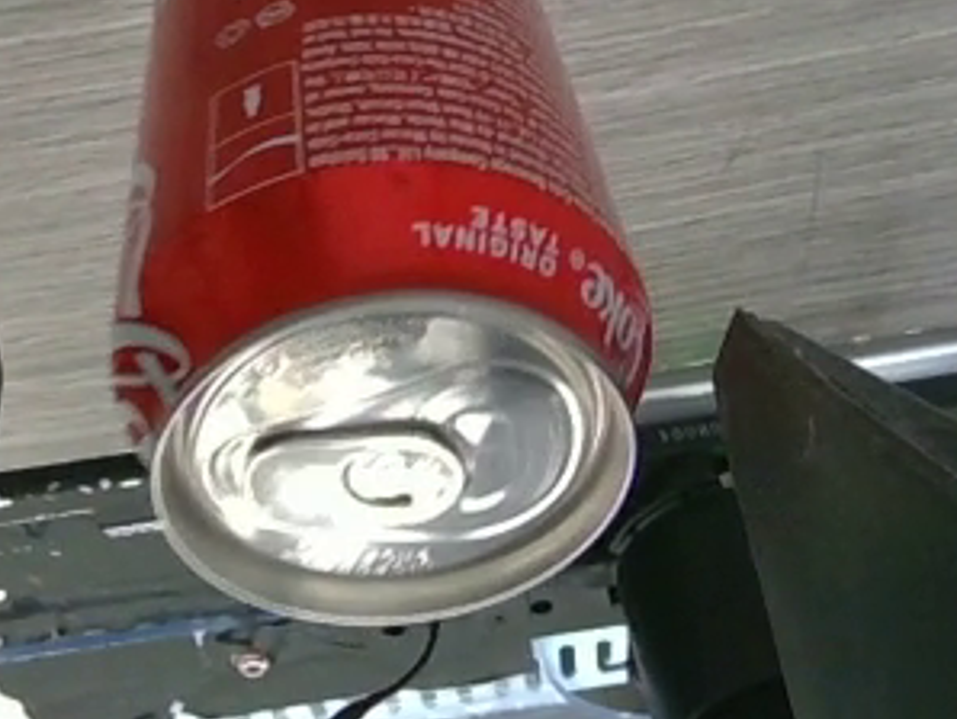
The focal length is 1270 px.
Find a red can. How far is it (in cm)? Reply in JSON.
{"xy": [383, 332], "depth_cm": 12.8}
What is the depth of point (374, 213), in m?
0.130
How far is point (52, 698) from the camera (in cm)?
35.9
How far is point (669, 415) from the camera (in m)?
0.309
